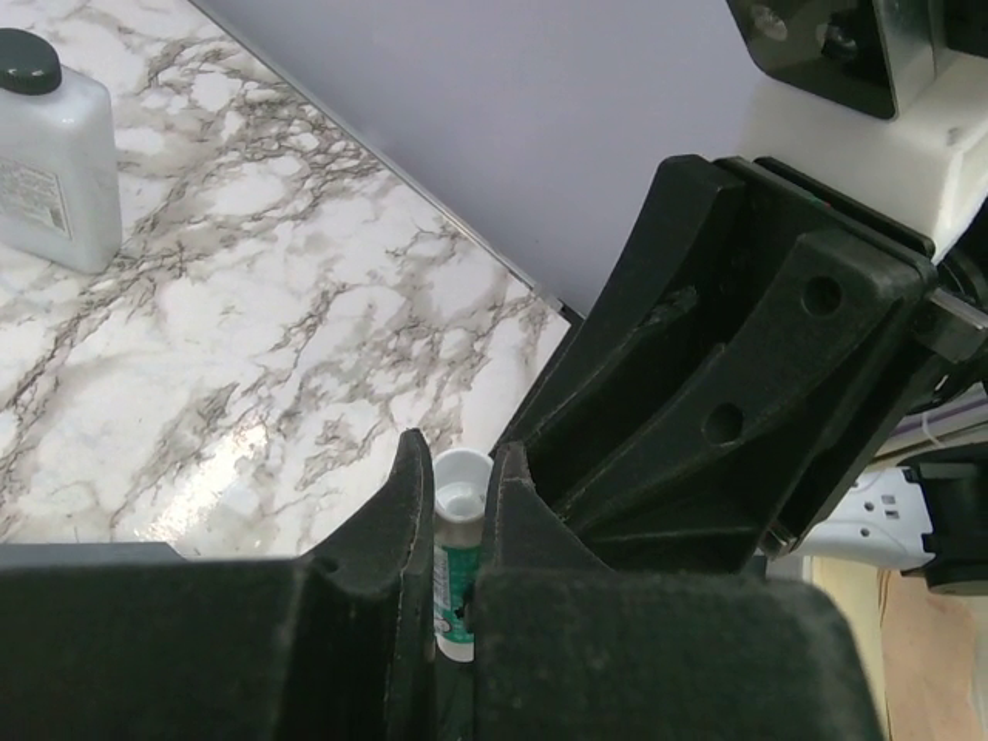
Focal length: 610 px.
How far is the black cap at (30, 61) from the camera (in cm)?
34.6
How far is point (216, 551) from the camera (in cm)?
43.3
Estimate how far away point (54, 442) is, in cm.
41.5
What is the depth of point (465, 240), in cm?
66.6
